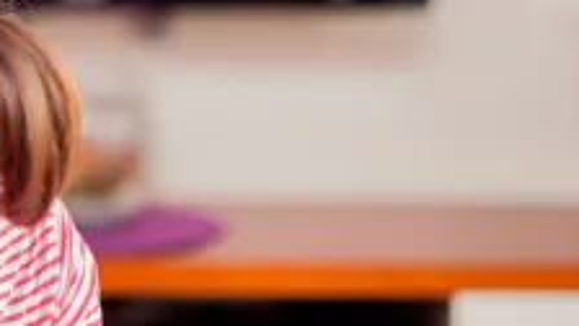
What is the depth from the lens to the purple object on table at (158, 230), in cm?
299.2
